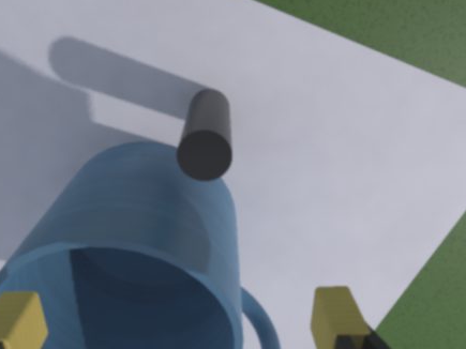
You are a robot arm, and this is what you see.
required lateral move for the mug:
left
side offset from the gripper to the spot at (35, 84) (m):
0.068 to the left
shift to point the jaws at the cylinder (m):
0.008 to the right and 0.040 up
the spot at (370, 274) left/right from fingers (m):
0.099 to the right
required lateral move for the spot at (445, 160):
right
